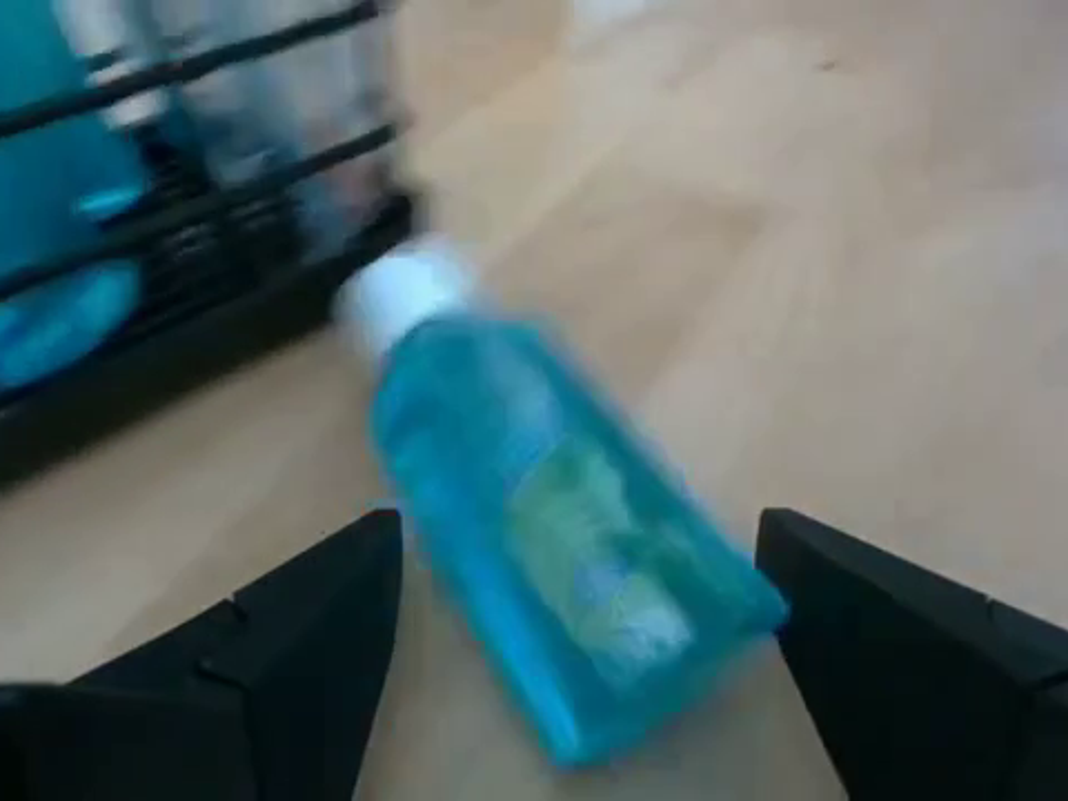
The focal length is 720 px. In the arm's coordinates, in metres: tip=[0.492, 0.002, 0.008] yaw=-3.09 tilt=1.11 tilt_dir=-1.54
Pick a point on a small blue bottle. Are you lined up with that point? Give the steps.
Small blue bottle: pixel (557, 546)
Going straight down, the gripper lands at: (575, 533)
Error right in the picture: about -0.004 m
Error up in the picture: about -0.010 m
Picture right, in the arm's axes = (cos(yaw), sin(yaw)) = (cos(-3.09), sin(-3.09)) = (-0.999, -0.052)
Picture up, in the arm's axes = (-sin(yaw), cos(yaw)) = (0.052, -0.999)
Move = error right * picture right + error up * picture up = -0.004 * (-0.999, -0.052) + (-0.010) * (0.052, -0.999) = (0.003, 0.010) m
New position = tip + move = (0.492, 0.002) + (0.003, 0.010) = (0.495, 0.012) m
Distance to move = sqrt(0.003^2 + 0.010^2) = 0.010 m
Lined up (within 0.02 m)? 0.010 < 0.02, so yes
